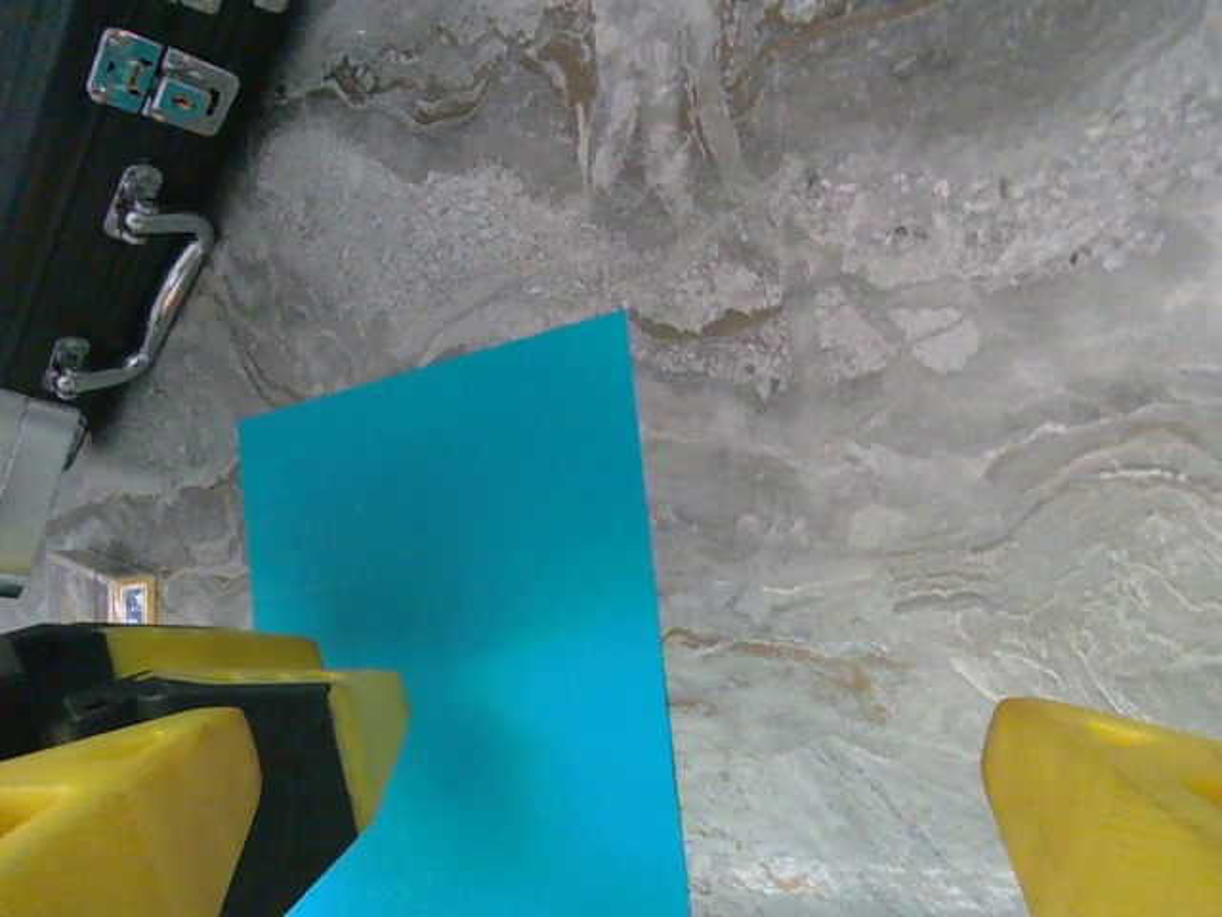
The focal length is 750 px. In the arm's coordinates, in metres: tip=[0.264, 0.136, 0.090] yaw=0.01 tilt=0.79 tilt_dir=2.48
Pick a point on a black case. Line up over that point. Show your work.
Black case: at (73, 281)
Where the gripper would land: (849, 634)
Offset right in the picture ≈ -0.293 m
Offset up in the picture ≈ 0.114 m
Picture right, in the arm's axes = (cos(yaw), sin(yaw)) = (cos(0.01), sin(0.01)) = (1.000, 0.010)
Picture up, in the arm's axes = (-sin(yaw), cos(yaw)) = (-0.010, 1.000)
Move = offset right × picture right + offset up × picture up = -0.293 × (1.000, 0.010) + 0.114 × (-0.010, 1.000) = (-0.294, 0.111) m
New position = tip + move = (0.264, 0.136) + (-0.294, 0.111) = (-0.030, 0.247) m
Distance to move = √((-0.294)² + 0.111²) = 0.314 m
Already lined up (within 0.02 m)? 0.314 ≥ 0.02, so no
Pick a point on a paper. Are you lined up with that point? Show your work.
Paper: at (447, 516)
Where the gripper would land: (849, 634)
Offset right in the picture ≈ -0.122 m
Offset up in the picture ≈ 0.021 m
Picture right, in the arm's axes = (cos(yaw), sin(yaw)) = (cos(0.01), sin(0.01)) = (1.000, 0.010)
Picture up, in the arm's axes = (-sin(yaw), cos(yaw)) = (-0.010, 1.000)
Move = offset right × picture right + offset up × picture up = -0.122 × (1.000, 0.010) + 0.021 × (-0.010, 1.000) = (-0.122, 0.020) m
New position = tip + move = (0.264, 0.136) + (-0.122, 0.020) = (0.142, 0.156) m
Distance to move = √((-0.122)² + 0.020²) = 0.124 m
Lined up (within 0.02 m)? 0.124 ≥ 0.02, so no
